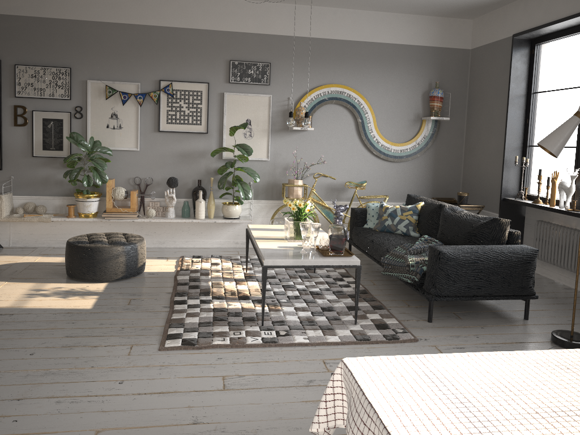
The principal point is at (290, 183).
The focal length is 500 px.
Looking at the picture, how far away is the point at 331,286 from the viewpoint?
4.64 m

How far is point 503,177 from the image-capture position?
18.7ft

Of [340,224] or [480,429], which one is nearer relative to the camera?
[480,429]

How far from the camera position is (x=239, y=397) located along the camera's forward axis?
8.69 ft

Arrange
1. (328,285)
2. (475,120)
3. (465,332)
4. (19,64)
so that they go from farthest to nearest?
(475,120), (19,64), (328,285), (465,332)

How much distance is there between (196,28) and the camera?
233 inches

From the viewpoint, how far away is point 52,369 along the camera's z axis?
2.86 metres

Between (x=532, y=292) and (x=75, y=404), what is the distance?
332 cm

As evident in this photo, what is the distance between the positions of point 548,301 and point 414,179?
242 centimetres

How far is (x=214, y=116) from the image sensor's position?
19.9ft

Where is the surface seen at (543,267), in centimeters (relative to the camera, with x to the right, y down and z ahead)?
(276, 91, 546)

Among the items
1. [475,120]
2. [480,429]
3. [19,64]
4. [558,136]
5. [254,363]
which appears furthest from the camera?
[475,120]

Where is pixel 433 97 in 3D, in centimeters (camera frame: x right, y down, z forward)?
(181, -108, 633)

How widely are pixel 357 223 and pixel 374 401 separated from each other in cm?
471

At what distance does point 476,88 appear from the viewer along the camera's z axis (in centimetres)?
636

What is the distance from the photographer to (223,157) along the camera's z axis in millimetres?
6090

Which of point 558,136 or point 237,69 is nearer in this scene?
point 558,136

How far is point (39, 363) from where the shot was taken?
2.92 metres

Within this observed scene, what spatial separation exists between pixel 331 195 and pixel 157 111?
2.37m

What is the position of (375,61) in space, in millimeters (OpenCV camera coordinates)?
(1084, -1538, 6328)

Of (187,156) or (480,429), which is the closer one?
(480,429)

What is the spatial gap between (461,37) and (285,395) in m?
5.35

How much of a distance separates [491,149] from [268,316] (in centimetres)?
366
